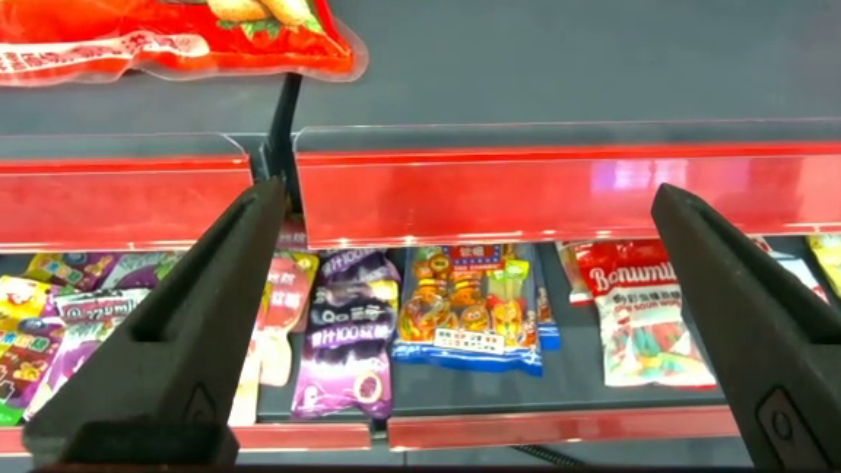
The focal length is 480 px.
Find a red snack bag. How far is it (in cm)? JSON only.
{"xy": [145, 6], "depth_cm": 19.4}
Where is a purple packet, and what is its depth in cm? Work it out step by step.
Pixel: (352, 336)
Opposite edges: (342, 408), (348, 283)
Size in the image = √((348 − 342)² + (408 − 283)²) = 125 px
True size ≈ 13.2 cm
Distance = focal length × true size ÷ size in the image = 480 × 13.2 ÷ 125 = 50.7 cm
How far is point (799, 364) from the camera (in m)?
0.078
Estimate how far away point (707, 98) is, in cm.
18.7
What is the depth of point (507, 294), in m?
0.509
